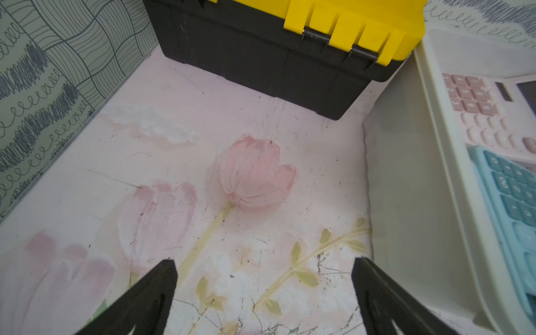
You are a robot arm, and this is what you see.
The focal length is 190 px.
How would the gripper need to translate, in its own coordinates, for its tips to touch the toolbox at [306, 51]? Roughly is fine.
50 millimetres to the right, 98 millimetres up and 196 millimetres forward, gripper frame.
